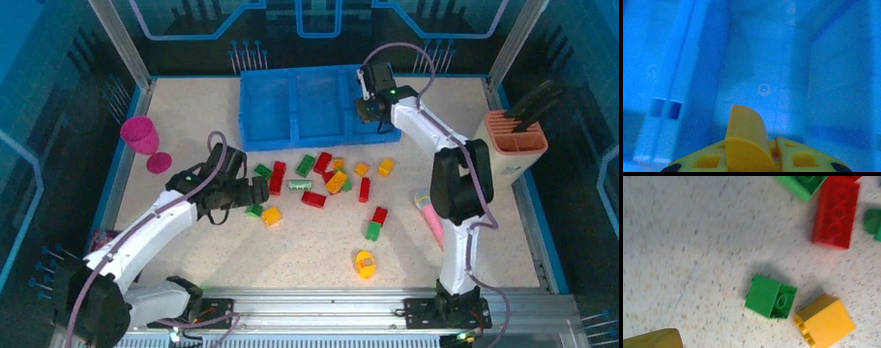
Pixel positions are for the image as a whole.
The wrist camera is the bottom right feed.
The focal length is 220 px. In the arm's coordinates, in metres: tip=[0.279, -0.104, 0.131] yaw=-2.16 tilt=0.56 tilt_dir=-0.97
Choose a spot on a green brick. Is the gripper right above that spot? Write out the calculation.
Green brick: pixel (770, 296)
Spot straight below the gripper: (761, 308)
Gap right in the image ≈ 0.007 m
Gap up in the image ≈ 0.009 m
Image right, in the arm's axes = (cos(yaw), sin(yaw)) = (cos(-2.16), sin(-2.16)) = (-0.556, -0.831)
Image up, in the arm's axes = (-sin(yaw), cos(yaw)) = (0.831, -0.556)
Move = gap right × image right + gap up × image up = 0.007 × (-0.556, -0.831) + 0.009 × (0.831, -0.556) = (0.004, -0.011) m
New position = tip + move = (0.279, -0.104) + (0.004, -0.011) = (0.283, -0.115) m
Length of the move = √(0.004² + (-0.011)²) = 0.012 m
Lined up (within 0.02 m)? 0.012 < 0.02, so yes
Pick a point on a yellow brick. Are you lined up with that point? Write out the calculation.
Yellow brick: pixel (824, 322)
Spot straight below the gripper: (761, 308)
Gap right in the image ≈ 0.055 m
Gap up in the image ≈ -0.014 m
Image right, in the arm's axes = (cos(yaw), sin(yaw)) = (cos(-2.16), sin(-2.16)) = (-0.556, -0.831)
Image up, in the arm's axes = (-sin(yaw), cos(yaw)) = (0.831, -0.556)
Move = gap right × image right + gap up × image up = 0.055 × (-0.556, -0.831) + (-0.014) × (0.831, -0.556) = (-0.042, -0.038) m
New position = tip + move = (0.279, -0.104) + (-0.042, -0.038) = (0.237, -0.142) m
Length of the move = √((-0.042)² + (-0.038)²) = 0.057 m
Lined up (within 0.02 m)? 0.057 ≥ 0.02, so no
